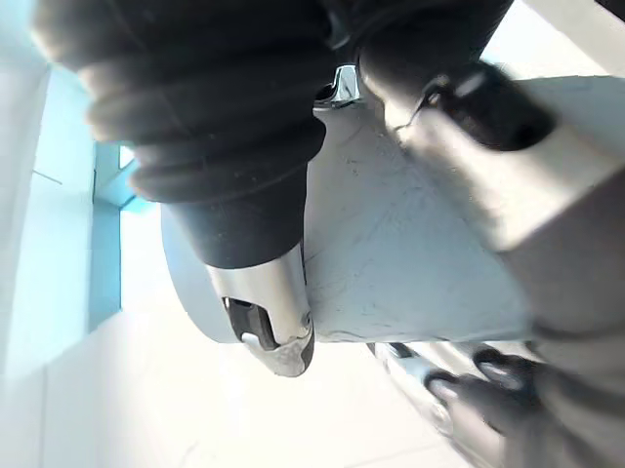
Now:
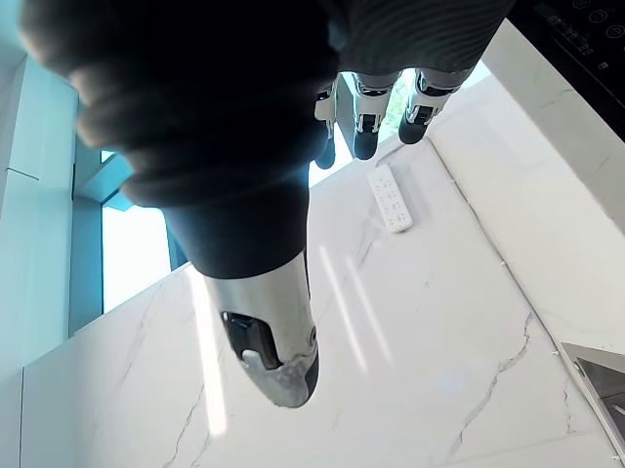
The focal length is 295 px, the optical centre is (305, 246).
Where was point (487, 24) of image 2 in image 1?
on the gripper
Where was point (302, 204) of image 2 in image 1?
on the gripper
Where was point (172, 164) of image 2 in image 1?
on the gripper
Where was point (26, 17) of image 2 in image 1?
on the gripper
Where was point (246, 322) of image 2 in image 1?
on the gripper
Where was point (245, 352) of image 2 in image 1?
on the gripper
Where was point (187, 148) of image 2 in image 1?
on the gripper
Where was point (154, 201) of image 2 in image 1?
on the gripper
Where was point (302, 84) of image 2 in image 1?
on the gripper
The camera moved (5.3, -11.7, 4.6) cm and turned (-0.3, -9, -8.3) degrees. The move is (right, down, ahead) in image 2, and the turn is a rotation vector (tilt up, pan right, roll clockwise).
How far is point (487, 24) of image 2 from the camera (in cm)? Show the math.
Match in image 1: it moves with the camera, so can't triangulate
Depth by eye ≈ 7.6 cm
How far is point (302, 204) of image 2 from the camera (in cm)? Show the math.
Match in image 1: it moves with the camera, so can't triangulate
Depth by eye ≈ 5.4 cm
